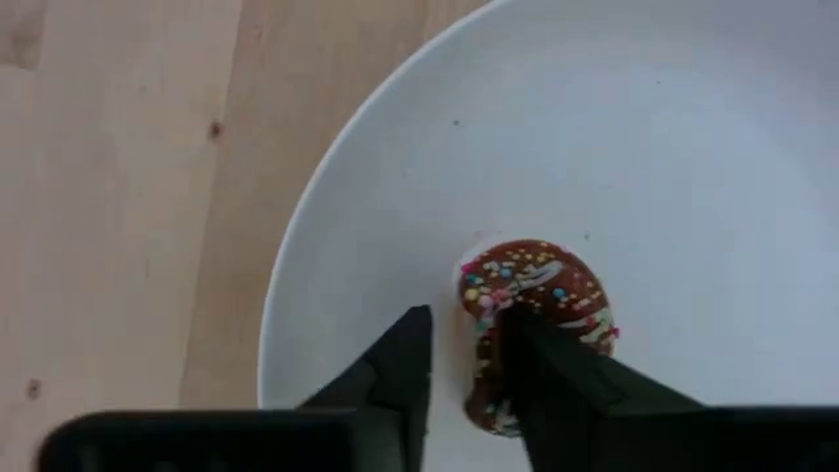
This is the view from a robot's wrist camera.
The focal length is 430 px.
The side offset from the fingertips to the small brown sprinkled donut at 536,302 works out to 0.017 meters to the right.
